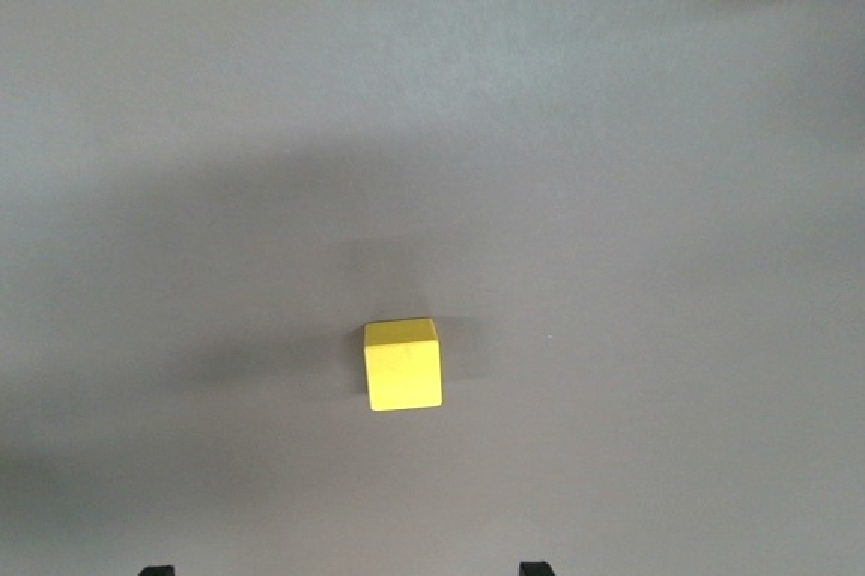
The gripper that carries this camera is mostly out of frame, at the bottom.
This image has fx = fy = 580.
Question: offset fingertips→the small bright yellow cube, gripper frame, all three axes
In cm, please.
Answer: 2.3 centimeters to the right, then 4.2 centimeters up, then 23.1 centimeters forward.

